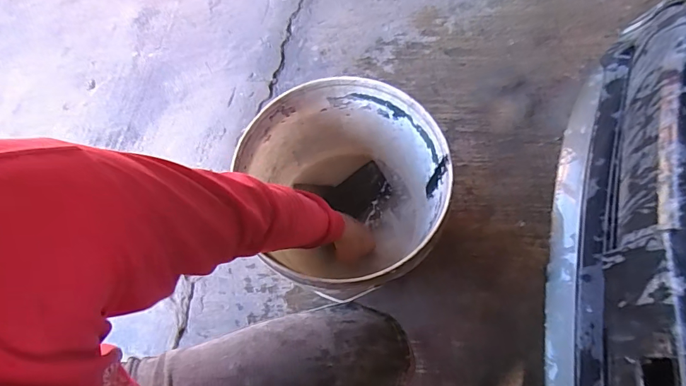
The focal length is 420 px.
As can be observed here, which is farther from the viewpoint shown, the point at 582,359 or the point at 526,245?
the point at 526,245

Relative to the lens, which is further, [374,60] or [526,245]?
[374,60]

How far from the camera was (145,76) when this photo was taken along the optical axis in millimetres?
1076

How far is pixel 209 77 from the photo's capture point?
1.004 meters

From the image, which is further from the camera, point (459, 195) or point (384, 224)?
point (459, 195)

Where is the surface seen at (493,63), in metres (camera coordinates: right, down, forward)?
(0.345, -0.297, 0.958)

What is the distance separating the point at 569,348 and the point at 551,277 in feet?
0.318

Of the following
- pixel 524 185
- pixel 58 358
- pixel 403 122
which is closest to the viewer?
pixel 58 358

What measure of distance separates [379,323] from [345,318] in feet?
0.147

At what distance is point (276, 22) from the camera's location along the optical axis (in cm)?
101.4

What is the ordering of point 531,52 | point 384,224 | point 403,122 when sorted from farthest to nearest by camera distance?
point 531,52 > point 384,224 > point 403,122

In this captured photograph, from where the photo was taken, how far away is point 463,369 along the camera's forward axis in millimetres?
763

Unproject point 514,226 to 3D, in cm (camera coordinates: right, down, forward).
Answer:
(34.4, 6.8, 84.0)

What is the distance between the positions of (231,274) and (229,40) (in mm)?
576

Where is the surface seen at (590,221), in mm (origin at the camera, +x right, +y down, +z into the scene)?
(357, 40, 602)

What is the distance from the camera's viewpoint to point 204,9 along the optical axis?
1087mm

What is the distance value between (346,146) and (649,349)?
1.814 ft

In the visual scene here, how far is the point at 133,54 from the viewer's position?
43.19 inches

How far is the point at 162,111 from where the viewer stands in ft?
3.385

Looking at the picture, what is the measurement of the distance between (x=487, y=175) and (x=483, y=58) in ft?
0.936

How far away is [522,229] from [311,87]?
0.517 meters

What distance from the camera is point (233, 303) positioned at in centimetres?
82.3

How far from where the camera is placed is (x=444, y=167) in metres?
0.579
